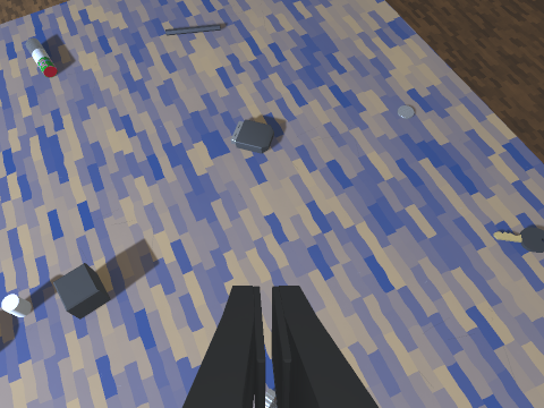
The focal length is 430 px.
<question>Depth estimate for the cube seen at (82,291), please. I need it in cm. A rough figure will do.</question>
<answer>Approximately 38 cm.</answer>
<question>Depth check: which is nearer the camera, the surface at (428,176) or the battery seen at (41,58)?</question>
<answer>Closer: the surface at (428,176)</answer>
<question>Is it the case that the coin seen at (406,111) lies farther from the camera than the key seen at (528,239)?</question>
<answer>yes</answer>
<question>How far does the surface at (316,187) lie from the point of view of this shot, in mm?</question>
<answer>Around 461 mm.</answer>
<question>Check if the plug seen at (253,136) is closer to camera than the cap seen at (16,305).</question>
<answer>no</answer>
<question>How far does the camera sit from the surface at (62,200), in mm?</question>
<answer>The camera is 459 mm from the surface at (62,200).</answer>
